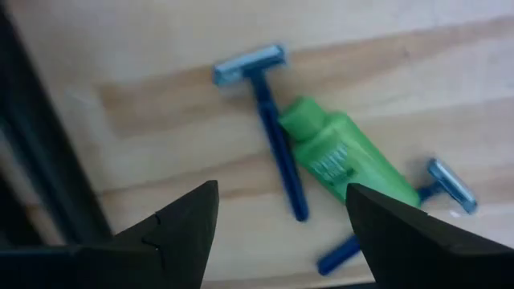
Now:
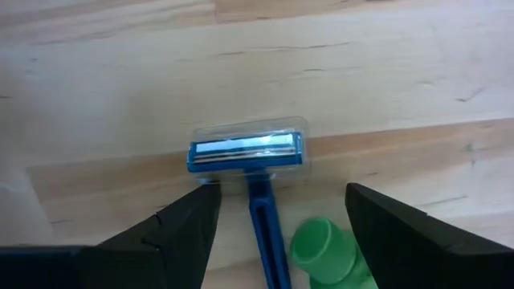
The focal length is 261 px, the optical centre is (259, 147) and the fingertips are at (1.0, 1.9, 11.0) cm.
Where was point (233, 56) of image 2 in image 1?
out of view
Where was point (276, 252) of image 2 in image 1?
[281, 141]
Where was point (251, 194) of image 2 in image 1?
[258, 99]
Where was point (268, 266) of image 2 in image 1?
[276, 152]
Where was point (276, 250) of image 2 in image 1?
[280, 140]
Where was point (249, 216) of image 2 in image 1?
[259, 119]
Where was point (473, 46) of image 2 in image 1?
out of view
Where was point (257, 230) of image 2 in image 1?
[266, 128]
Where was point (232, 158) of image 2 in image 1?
[240, 67]
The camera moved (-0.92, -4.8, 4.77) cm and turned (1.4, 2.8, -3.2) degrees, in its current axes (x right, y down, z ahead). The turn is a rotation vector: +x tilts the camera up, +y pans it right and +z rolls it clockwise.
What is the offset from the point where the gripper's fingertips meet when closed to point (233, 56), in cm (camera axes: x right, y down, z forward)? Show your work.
Match in image 1: out of view, so can't triangulate
Depth ≈ 9.3 cm
Right of the camera = (x − centre x) × depth ÷ focal length = (233 − 259) × 9.3 ÷ 261 = -0.9 cm
Down from the camera = (y − centre y) × depth ÷ focal length = (56 − 147) × 9.3 ÷ 261 = -3.2 cm
From the fingertips = (right, down, depth) − fingertips = (-0.9, -3.2, 9.3) − (1.0, 1.9, 11.0) = (-1.9, -5.1, -1.7) cm
Between the fingers? no
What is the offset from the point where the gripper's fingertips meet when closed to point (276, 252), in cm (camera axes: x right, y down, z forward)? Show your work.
Match in image 1: (281, 141)
Lens distortion: small
Corrected for the turn = (281, 141) rotated by (-1.4, -2.8, 3.2) degrees = (268, 148)
Disparity in y = 148 − 252 = -104 px
Pixels from centre = 148 − 147 = 1 px
Depth = (focal length × move down − pixels from centre × move ahead) ÷ disparity = (261 × (-4.8) − 1 × 4.77) ÷ (-104) = (-1252.8 − 4.77) ÷ (-104) = -1257.57 ÷ (-104) = 12.1 cm
Right of the camera = (x − centre x) × depth ÷ focal length = (276 − 259) × 12.1 ÷ 261 = 0.8 cm
Down from the camera = (y − centre y) × depth ÷ focal length = (252 − 147) × 12.1 ÷ 261 = 4.9 cm
From the fingertips = (right, down, depth) − fingertips = (0.8, 4.9, 12.1) − (1.0, 1.9, 11.0) = (-0.2, 3.0, 1.1) cm
Between the fingers? no
